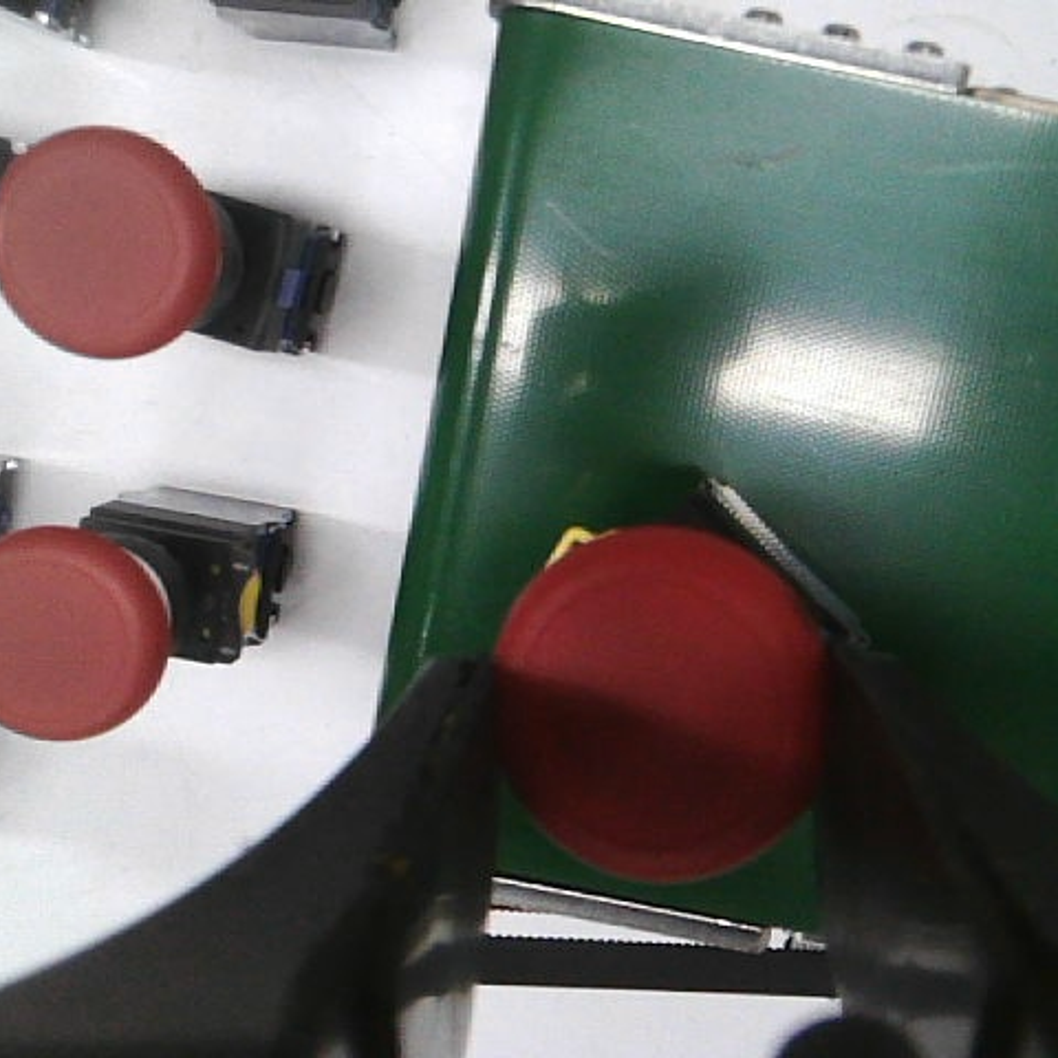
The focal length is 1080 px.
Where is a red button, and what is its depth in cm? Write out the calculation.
Pixel: (660, 660)
Edges: (661, 527), (661, 880)
Apparent size = 880 - 527 = 353 px
True size ~ 4.1 cm
Depth = focal length * true size / apparent size = 1080 * 4.1 / 353 = 12.5 cm
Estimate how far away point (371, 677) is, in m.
0.27
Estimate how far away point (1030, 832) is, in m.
0.08
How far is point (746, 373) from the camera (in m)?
0.19
